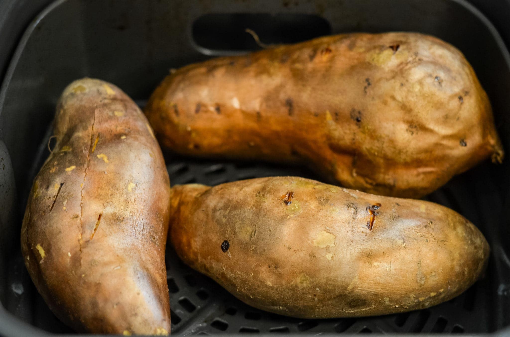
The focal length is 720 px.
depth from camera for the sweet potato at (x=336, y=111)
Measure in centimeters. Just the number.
34.4
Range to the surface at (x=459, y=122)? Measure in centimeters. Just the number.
33.5
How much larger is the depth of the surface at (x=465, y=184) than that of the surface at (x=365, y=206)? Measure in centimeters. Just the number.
5.3
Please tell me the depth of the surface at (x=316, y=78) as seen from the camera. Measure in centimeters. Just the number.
35.0
